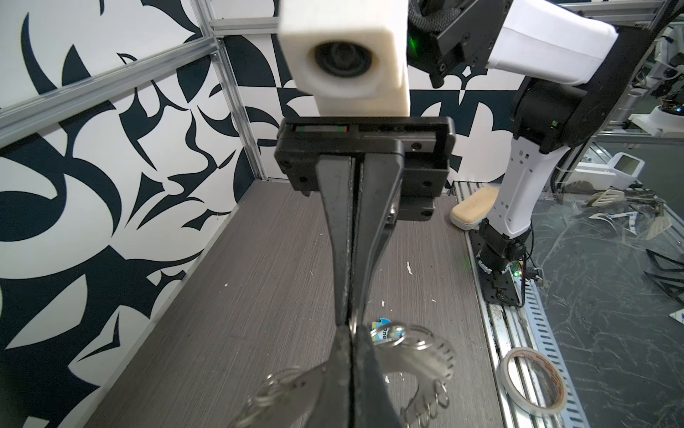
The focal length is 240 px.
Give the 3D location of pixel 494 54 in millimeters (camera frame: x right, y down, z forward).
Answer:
(129, -126, 215)

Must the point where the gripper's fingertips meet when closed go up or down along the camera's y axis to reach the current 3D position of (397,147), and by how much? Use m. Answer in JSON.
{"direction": "up", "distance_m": 0.079}

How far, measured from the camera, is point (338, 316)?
0.107m

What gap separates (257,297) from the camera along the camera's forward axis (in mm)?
565

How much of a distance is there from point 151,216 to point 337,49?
2.166ft

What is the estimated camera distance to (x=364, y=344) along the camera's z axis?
0.080 meters

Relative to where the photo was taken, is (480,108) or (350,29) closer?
(350,29)

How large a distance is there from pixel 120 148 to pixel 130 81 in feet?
0.402

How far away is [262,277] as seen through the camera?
0.604m

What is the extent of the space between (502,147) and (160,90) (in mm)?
917

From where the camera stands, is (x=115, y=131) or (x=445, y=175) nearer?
(x=445, y=175)

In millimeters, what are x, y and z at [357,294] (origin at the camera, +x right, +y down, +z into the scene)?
(3, 38, 109)

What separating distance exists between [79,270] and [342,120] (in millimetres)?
583

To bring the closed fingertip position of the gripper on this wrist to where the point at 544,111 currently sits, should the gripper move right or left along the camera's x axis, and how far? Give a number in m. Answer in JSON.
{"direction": "right", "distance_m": 0.266}

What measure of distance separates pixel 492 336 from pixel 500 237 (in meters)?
0.189

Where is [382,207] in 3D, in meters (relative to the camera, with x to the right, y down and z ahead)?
(0.015, 0.001, 0.116)

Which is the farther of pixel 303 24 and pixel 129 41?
pixel 129 41

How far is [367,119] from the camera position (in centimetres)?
13.6

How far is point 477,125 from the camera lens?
2.290 ft

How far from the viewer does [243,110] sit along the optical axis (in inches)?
30.96

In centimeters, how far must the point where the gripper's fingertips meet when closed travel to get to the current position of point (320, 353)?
44.8

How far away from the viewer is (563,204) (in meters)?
0.722

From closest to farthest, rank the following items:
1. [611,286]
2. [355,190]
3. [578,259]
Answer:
[355,190] → [611,286] → [578,259]

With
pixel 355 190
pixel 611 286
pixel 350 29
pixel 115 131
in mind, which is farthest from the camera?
pixel 611 286

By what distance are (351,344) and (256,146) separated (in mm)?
888

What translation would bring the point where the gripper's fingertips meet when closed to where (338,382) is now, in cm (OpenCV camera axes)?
(-0.2, -0.6, -2.9)

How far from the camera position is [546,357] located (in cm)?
42.8
